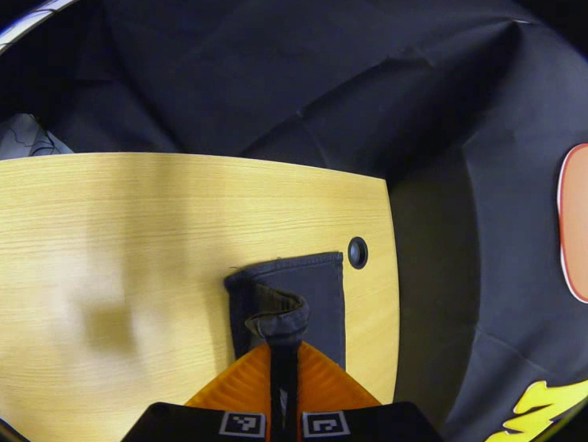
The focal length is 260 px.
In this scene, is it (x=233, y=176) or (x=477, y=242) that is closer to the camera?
(x=233, y=176)

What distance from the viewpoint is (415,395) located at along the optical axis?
0.42 metres

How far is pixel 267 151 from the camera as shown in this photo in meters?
0.68

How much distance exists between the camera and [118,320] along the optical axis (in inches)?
6.80

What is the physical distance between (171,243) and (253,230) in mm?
99

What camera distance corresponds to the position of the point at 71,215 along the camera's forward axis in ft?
0.53

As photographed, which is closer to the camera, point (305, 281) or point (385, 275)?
point (305, 281)

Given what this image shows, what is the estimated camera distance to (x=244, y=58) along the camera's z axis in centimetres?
44.1

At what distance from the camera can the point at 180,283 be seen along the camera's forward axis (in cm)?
22.3

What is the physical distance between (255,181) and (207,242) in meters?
0.10

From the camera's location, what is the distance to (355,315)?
388mm

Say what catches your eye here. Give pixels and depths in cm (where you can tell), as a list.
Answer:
- bunched cuff [278,318]
- table [98,269]: 17.2 cm

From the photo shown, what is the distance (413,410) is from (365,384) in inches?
18.18

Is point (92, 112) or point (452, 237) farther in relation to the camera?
point (92, 112)

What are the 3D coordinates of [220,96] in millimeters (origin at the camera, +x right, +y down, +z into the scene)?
(-175, -351, 539)

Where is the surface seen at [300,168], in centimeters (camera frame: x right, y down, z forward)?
(0.9, -8.6, 36.1)

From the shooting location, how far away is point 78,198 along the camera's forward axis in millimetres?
167

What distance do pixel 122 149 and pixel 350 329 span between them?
2.814 ft
